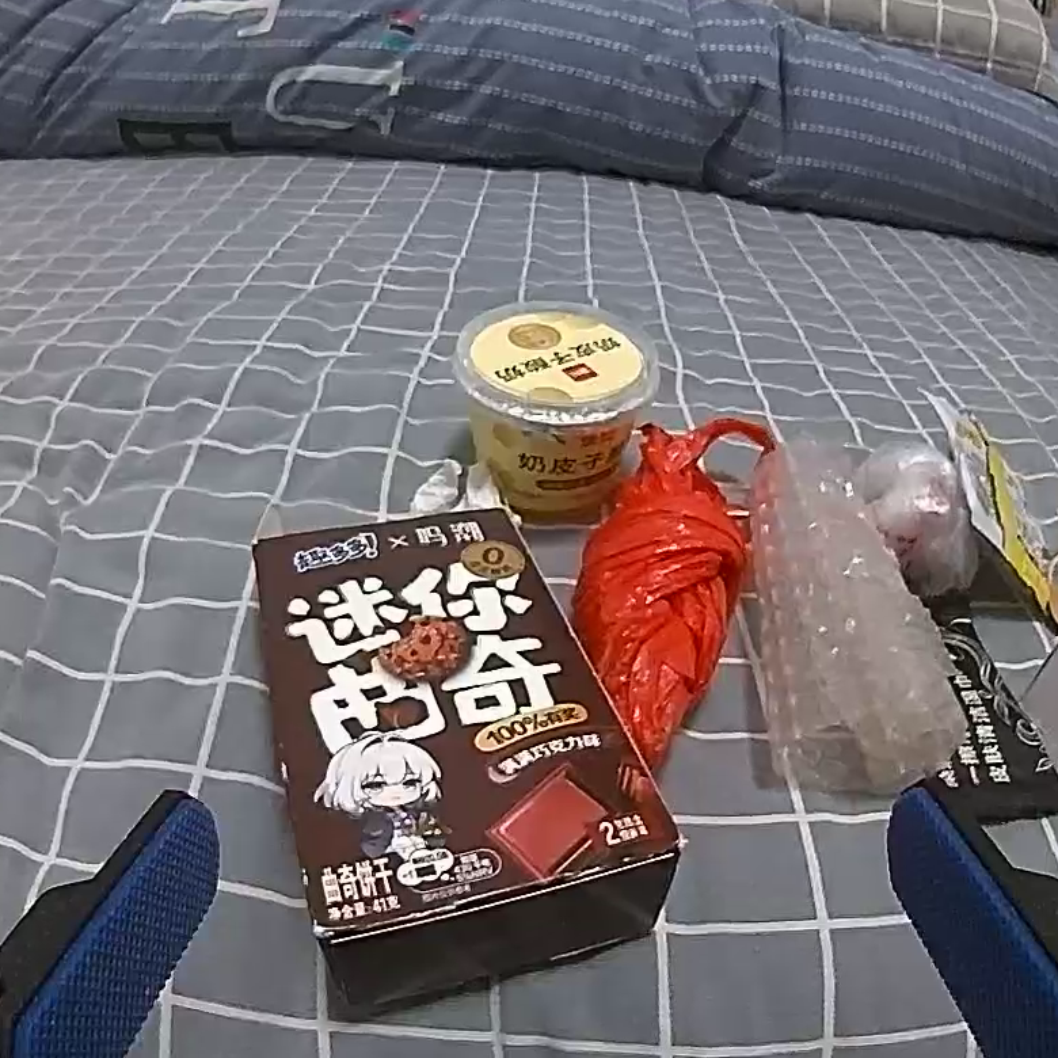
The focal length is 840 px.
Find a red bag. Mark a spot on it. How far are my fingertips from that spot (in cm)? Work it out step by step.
Where the fingertips would meet: at (547, 791), depth ≈ 13.1 cm
Red bag: at (666, 593), depth ≈ 27.4 cm
Forward = object depth - fingertip depth = 27.4 - 13.1 = 14.3 cm
Right of the fingertips ≈ 3.9 cm
Down from the fingertips ≈ -2.8 cm
Straight-line distance = sqrt(forward^2 + right^2 + down^2) = sqrt(14.3^2 + 3.9^2 + (-2.8)^2) = 15.1 cm
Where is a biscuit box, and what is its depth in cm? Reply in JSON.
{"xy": [449, 729], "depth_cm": 21.5}
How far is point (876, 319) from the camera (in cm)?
60.9
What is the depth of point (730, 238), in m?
0.730
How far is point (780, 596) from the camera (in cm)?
28.5
